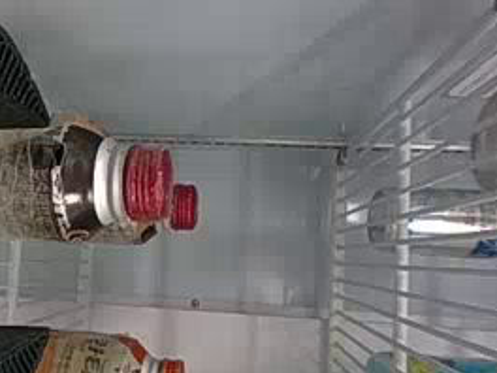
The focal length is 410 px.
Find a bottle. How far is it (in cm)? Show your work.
Pixel: (34, 183)
Edge pixels: (25, 238), (33, 131)
Span in the image = sqrt((33 - 25)^2 + (238 - 131)^2) = 107 px
Physical span: about 4.9 cm
Distance = focal length * physical span / span in the image = 410 * 4.9 / 107 = 18.8 cm
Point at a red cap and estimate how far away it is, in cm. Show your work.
Pixel: (149, 161)
Edge pixels: (148, 145), (148, 221)
Span in the image = 221 - 145 = 76 px
Physical span: about 3.6 cm
Distance = focal length * physical span / span in the image = 410 * 3.6 / 76 = 19.4 cm
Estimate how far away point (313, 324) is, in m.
0.446
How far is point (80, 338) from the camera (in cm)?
32.2
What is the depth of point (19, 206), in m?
0.176
